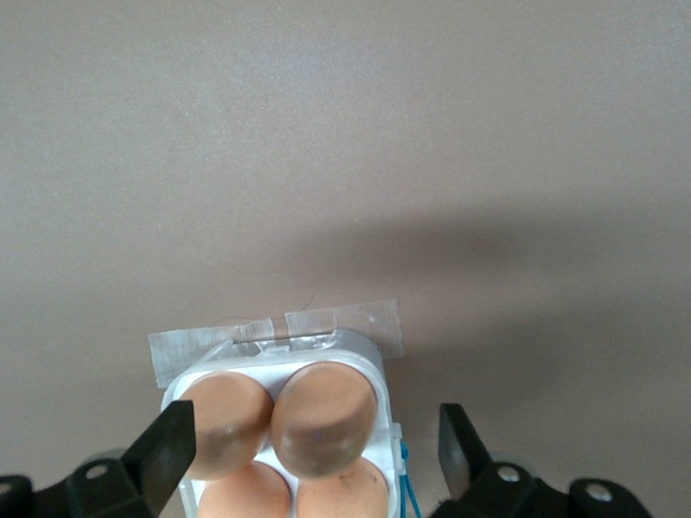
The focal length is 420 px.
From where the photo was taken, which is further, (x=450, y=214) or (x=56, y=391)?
(x=56, y=391)

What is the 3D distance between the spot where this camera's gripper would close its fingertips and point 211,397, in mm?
46

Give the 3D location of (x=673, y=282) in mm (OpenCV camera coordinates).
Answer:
(156, 10, 198)

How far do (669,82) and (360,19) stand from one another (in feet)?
0.459

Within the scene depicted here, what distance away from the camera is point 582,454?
0.217 m

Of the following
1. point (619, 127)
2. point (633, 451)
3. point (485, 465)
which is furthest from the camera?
point (633, 451)

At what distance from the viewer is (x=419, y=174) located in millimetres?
196

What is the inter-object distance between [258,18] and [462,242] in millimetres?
140

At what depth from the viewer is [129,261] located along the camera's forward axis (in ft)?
0.697

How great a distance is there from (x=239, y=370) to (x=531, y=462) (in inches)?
6.31

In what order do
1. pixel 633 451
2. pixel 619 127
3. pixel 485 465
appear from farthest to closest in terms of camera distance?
pixel 633 451 → pixel 619 127 → pixel 485 465

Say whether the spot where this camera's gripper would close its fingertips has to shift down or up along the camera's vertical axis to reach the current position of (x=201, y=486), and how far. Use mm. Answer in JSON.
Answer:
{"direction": "down", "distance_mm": 39}

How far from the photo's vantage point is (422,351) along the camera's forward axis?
212mm

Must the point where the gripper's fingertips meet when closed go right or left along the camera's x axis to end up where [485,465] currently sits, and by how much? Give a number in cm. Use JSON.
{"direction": "right", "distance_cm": 4.8}

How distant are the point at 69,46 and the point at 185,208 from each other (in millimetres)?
92

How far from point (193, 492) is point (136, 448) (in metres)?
0.083

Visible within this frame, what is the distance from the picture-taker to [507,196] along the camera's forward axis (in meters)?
0.196

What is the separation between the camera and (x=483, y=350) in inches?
8.25

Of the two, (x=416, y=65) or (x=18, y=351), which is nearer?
(x=416, y=65)

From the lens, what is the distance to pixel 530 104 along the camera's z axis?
0.188m

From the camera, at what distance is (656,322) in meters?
0.202

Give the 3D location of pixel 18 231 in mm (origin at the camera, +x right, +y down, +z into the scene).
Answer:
(-170, -15, 213)

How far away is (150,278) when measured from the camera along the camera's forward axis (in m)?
0.213

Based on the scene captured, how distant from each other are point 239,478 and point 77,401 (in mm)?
115

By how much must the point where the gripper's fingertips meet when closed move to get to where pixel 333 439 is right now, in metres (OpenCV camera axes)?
(0.005, 0.007, -0.008)

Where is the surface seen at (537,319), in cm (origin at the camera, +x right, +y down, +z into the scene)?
(9.3, 2.9, 20.5)

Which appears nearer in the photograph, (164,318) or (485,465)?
(485,465)
